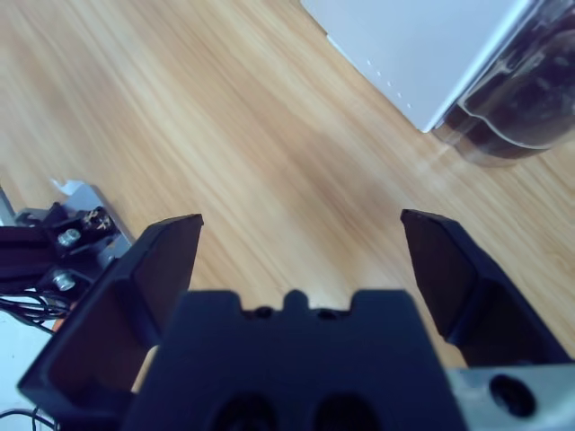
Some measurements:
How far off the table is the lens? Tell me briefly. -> The camera is at 24.0cm.
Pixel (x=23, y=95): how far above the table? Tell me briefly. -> It's 0.0cm up.
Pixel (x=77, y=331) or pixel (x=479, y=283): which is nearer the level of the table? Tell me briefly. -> It's pixel (x=479, y=283).
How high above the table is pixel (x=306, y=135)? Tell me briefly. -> It's 0.0cm up.
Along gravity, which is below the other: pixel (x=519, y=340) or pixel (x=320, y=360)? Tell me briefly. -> Pixel (x=519, y=340) is lower.
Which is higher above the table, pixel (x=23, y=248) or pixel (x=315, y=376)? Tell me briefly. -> Pixel (x=315, y=376) is higher.
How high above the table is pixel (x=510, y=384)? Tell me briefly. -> Its height is 18.7cm.
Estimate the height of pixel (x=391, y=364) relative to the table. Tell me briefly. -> Its height is 19.4cm.
